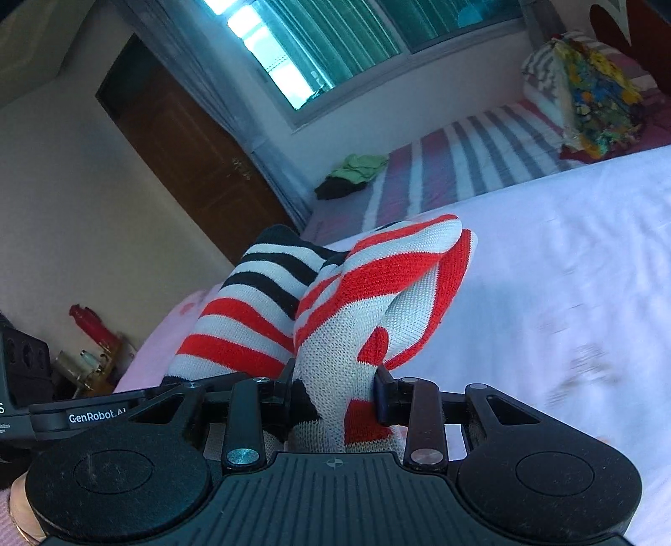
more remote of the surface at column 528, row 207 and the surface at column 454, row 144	surface at column 454, row 144
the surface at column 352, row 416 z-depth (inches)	4.0
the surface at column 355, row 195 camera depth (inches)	57.8
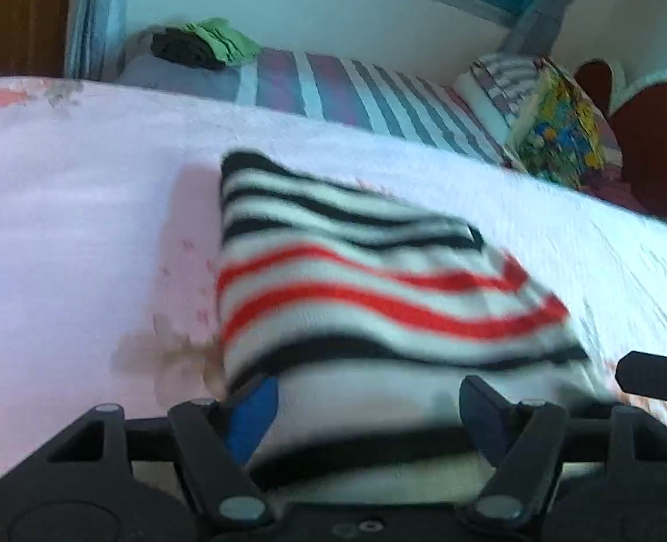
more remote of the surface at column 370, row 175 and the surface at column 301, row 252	surface at column 370, row 175
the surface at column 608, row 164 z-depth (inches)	53.3
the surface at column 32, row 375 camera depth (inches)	6.6
